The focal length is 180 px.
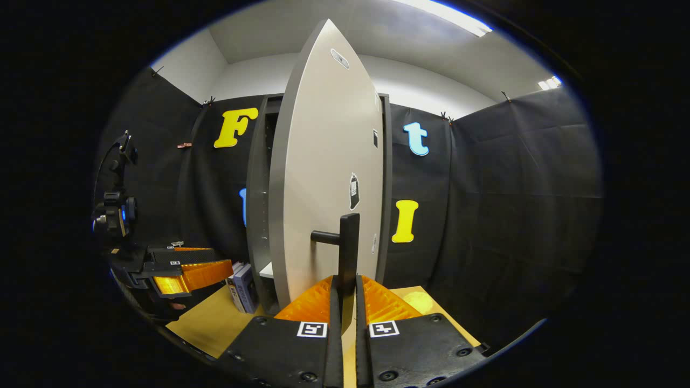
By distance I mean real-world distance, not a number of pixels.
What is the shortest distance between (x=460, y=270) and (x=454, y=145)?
0.946 metres

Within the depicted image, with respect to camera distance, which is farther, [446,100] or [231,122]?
[446,100]

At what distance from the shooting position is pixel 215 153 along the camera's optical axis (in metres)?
0.791

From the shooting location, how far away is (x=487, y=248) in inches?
26.36

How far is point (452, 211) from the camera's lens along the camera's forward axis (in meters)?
0.982

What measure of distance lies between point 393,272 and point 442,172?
804 mm

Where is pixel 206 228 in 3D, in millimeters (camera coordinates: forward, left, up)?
(764, 838, -204)

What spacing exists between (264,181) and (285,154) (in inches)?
17.81

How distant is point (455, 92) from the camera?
3.621ft

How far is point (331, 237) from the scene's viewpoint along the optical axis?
0.414 ft

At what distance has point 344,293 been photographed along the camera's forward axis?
112mm

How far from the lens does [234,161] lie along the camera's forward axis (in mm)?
817

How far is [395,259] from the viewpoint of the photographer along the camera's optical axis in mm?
976

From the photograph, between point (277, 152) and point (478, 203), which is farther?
point (478, 203)

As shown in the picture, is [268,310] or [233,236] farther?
[233,236]

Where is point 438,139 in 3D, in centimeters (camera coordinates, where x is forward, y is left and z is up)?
(99.1, -62.4, 44.8)

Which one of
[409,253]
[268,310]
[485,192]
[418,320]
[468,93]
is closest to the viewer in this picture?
[418,320]

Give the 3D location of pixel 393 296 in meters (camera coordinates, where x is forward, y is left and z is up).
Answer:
(0.096, -0.031, -0.075)

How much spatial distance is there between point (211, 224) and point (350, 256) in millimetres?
1040

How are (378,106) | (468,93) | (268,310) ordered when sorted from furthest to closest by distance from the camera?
(468,93), (268,310), (378,106)

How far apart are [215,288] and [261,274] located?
31.79 inches

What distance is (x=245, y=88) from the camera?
859 mm

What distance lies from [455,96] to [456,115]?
295 millimetres
